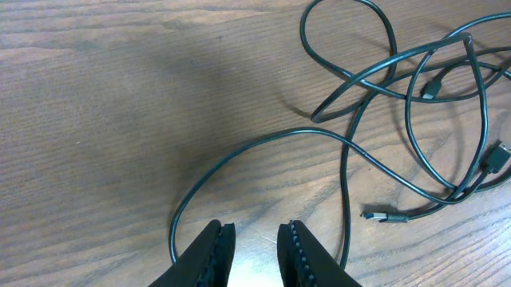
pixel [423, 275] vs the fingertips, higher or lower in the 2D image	lower
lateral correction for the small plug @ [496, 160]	right
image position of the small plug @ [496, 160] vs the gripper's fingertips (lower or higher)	higher
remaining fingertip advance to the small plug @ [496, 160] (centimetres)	14.8
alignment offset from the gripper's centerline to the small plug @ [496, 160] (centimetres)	23.4 right; 5.3 down
